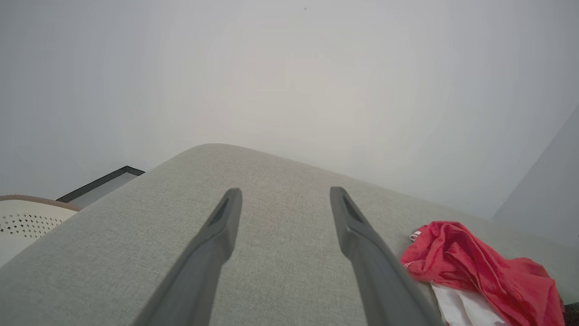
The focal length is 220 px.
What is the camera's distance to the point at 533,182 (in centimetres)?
59.5

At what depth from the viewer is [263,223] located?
0.317 metres

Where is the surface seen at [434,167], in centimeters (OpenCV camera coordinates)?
(42.6, 2.7, 64.1)

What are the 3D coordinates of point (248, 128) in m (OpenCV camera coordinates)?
(-0.127, -0.093, 0.719)

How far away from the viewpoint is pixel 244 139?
0.739 m

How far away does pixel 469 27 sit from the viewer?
0.490m

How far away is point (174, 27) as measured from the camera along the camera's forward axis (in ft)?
2.101

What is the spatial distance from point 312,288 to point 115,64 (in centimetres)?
91.4

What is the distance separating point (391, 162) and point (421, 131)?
11.8 centimetres

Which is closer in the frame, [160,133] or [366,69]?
[366,69]

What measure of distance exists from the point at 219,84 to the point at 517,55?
769 mm

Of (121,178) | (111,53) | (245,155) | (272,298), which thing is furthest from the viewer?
(121,178)

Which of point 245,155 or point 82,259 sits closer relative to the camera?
point 82,259

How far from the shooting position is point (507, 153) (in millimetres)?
587

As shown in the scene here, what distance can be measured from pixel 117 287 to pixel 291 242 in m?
0.191

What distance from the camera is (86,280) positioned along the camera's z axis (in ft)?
0.704

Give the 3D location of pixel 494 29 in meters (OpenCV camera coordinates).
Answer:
(0.469, -0.291, 0.481)

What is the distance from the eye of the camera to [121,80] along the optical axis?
2.525 ft

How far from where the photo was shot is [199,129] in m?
0.776

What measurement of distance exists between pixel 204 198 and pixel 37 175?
748 millimetres

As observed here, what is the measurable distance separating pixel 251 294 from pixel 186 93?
0.675 meters

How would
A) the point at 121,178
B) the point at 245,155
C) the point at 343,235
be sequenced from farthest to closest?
the point at 121,178, the point at 245,155, the point at 343,235

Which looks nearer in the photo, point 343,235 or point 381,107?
point 343,235
